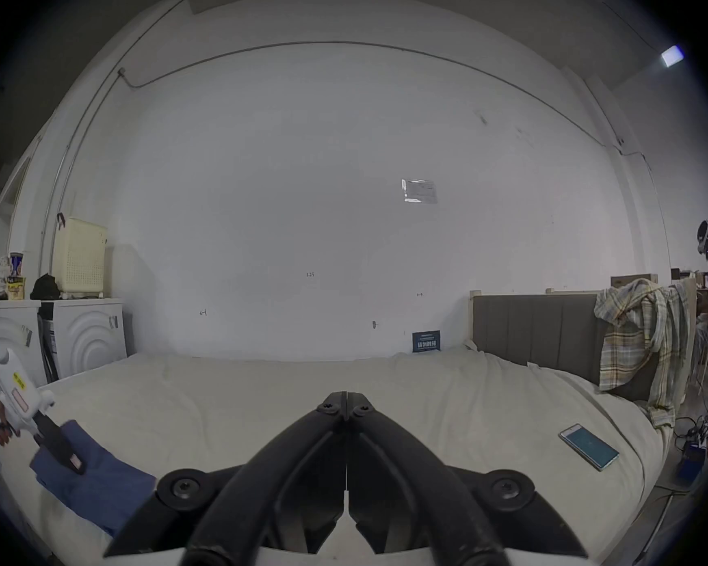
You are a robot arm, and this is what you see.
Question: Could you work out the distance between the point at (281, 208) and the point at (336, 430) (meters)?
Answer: ~1.32 meters.

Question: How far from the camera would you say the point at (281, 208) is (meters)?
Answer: ~1.24 meters.

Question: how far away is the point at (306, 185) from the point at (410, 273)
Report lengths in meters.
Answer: ~0.78 meters.

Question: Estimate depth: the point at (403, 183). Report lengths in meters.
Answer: ~1.33 meters.

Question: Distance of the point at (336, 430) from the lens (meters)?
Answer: ~0.08 meters.

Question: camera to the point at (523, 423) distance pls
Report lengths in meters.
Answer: ~0.40 meters.

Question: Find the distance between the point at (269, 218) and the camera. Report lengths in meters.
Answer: ~1.22 meters.

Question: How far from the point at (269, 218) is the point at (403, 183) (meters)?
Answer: ~0.83 meters.

